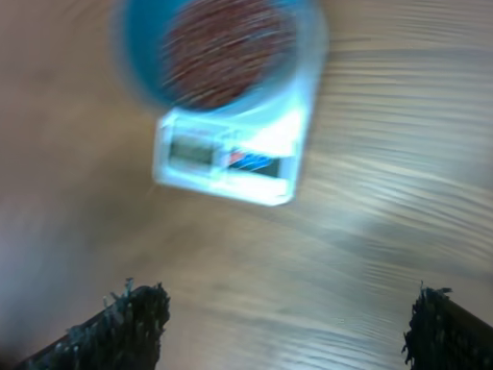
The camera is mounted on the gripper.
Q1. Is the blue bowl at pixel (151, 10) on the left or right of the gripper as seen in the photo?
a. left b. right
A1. a

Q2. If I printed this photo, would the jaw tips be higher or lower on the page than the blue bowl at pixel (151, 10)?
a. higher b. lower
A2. b

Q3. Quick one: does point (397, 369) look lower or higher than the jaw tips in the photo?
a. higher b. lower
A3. b

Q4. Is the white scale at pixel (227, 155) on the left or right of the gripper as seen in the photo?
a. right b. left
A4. b

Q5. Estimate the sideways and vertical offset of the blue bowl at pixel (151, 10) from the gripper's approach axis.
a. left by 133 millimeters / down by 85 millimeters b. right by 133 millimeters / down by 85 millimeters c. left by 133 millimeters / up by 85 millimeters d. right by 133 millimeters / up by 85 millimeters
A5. c

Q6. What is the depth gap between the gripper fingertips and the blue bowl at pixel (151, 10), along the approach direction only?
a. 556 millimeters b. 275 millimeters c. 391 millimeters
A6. b

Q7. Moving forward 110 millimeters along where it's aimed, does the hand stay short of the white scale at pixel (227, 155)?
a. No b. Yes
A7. b

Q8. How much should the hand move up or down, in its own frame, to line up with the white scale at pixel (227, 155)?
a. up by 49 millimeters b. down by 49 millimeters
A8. b

